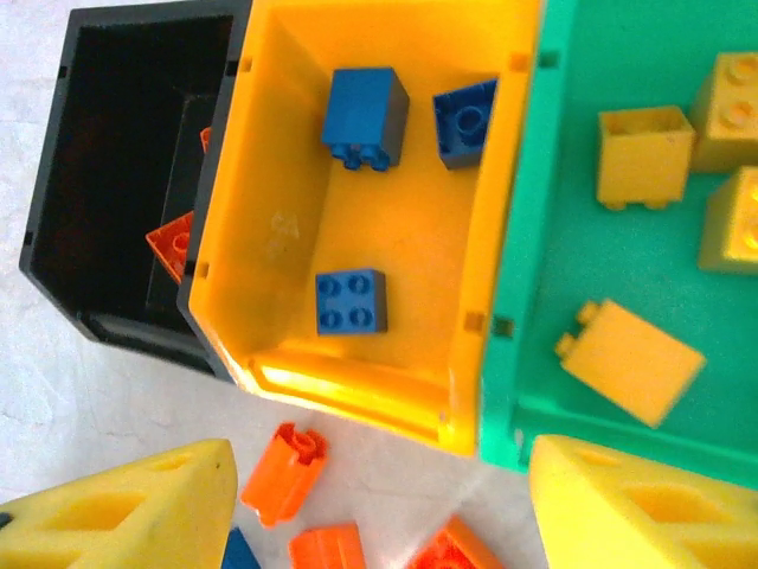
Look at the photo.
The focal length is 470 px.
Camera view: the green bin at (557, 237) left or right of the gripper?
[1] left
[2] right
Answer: 2
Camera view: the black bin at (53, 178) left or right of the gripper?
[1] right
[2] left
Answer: 2
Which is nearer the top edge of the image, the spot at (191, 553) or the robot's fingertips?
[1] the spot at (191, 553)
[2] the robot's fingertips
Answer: 2
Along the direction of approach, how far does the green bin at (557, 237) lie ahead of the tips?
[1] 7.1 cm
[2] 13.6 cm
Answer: 2
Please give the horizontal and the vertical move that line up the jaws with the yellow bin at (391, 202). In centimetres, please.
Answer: right: 0.7 cm and up: 0.3 cm
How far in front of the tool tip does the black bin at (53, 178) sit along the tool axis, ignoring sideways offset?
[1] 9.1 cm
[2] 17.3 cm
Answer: 2
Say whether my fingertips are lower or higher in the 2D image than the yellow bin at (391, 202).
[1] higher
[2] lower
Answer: 2
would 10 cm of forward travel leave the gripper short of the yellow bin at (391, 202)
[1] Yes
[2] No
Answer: 1
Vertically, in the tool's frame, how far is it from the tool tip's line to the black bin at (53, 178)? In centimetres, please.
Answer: up: 1.6 cm
